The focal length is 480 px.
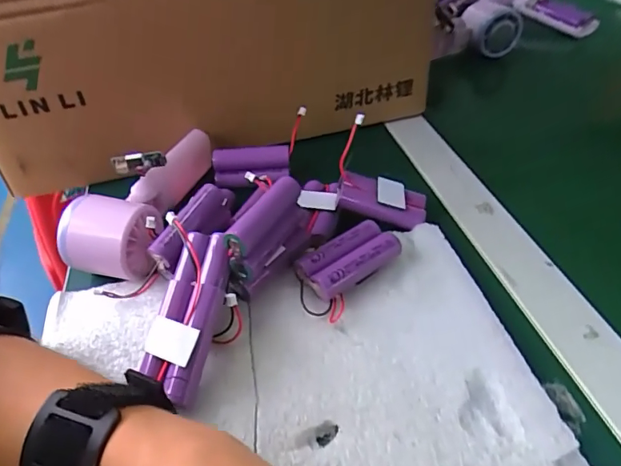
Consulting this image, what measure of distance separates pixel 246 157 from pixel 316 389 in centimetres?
21.7

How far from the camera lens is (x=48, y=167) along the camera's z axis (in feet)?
1.35

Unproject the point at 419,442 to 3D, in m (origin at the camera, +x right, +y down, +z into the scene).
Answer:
(0.053, 0.103, 0.243)

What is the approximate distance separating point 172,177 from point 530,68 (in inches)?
21.62

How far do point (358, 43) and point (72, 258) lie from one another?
25.6cm

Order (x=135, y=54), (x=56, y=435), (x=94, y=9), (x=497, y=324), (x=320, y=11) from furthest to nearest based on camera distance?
(x=135, y=54), (x=94, y=9), (x=497, y=324), (x=320, y=11), (x=56, y=435)

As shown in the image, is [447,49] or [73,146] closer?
[73,146]

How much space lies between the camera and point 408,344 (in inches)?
11.24

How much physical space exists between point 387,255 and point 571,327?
0.12 m

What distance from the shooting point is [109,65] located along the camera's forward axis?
0.41m

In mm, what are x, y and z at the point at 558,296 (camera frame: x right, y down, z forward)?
(159, 41, 327)

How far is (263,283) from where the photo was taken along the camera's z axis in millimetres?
310

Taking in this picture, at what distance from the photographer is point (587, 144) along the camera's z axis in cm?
117.4

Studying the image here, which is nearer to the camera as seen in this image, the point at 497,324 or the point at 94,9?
the point at 497,324

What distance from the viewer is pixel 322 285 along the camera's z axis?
30.2cm

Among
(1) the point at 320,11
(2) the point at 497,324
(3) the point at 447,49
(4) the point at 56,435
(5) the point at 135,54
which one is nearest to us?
(4) the point at 56,435

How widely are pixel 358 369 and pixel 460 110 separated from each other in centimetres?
52.7

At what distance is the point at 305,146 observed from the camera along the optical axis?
1.644ft

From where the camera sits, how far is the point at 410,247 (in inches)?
13.68

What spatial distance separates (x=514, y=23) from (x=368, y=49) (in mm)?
334

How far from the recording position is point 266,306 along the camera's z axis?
0.31 metres

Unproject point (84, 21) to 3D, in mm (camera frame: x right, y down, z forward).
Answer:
(-178, -167, 369)

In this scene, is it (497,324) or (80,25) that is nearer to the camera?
(497,324)
